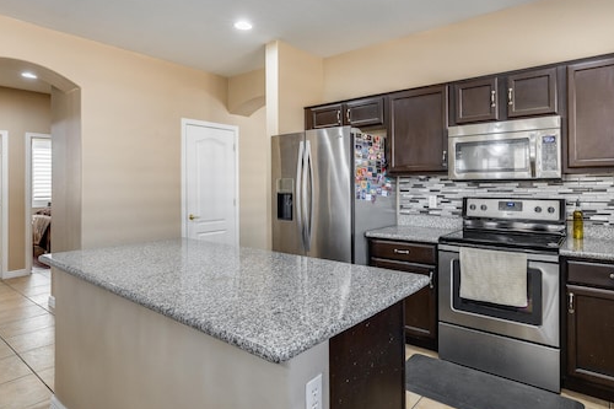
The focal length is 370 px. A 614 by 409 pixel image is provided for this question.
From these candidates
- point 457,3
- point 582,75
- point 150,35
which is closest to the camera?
point 582,75

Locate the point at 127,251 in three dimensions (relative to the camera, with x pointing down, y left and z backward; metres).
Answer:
(0.27, 1.05, -2.27)

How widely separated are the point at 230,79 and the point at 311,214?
250 cm

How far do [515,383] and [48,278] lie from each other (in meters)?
5.94

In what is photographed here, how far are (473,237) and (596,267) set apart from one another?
73cm

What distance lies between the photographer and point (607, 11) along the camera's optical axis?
2425mm

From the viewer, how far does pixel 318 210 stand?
318cm

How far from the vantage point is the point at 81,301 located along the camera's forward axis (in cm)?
195

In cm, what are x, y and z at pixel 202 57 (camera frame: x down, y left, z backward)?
(-158, 111, -402)

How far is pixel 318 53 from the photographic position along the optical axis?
12.8 ft

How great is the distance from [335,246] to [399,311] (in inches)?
62.7

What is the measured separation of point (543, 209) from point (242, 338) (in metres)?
2.53

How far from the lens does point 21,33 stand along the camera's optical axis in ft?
10.5

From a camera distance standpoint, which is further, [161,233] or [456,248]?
[161,233]

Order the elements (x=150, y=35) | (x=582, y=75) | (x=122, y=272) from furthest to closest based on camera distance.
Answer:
(x=150, y=35) → (x=582, y=75) → (x=122, y=272)

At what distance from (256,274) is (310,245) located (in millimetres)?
1620

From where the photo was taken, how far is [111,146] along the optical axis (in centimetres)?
378

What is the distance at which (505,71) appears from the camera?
2751 mm

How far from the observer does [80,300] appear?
1.96 meters

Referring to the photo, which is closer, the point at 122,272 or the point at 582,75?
the point at 122,272

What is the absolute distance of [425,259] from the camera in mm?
2799

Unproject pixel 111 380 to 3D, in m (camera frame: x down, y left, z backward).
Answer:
(0.77, 0.86, -1.72)

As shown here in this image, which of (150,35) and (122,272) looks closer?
(122,272)
